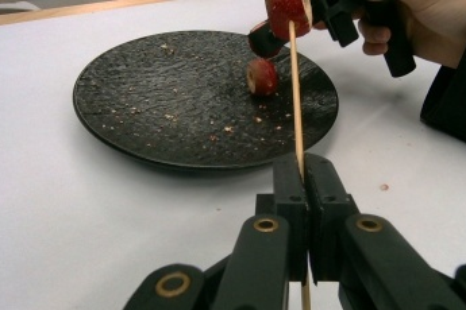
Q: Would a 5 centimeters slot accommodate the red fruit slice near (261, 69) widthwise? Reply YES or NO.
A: YES
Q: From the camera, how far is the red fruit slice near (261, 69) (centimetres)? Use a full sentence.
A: The red fruit slice near (261, 69) is at a depth of 24.2 centimeters.
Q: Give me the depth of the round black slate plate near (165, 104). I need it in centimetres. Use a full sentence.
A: The distance between the lens and the round black slate plate near (165, 104) is 23.5 centimeters.
